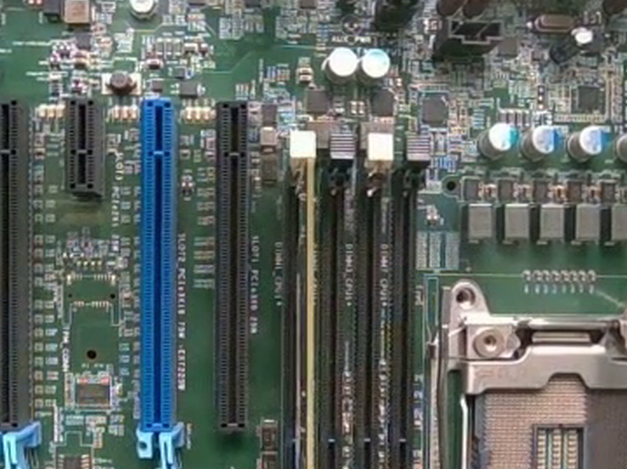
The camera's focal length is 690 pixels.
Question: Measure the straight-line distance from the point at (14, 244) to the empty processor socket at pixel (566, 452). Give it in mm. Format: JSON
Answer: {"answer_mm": 169}

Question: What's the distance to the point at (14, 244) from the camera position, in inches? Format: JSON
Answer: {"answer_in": 7.3}

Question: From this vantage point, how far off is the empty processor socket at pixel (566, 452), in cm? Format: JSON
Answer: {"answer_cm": 20.0}

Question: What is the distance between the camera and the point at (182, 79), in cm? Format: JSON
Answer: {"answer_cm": 19.9}

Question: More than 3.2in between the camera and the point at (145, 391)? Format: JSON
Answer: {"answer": true}

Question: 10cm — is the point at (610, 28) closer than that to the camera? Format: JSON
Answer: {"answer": false}

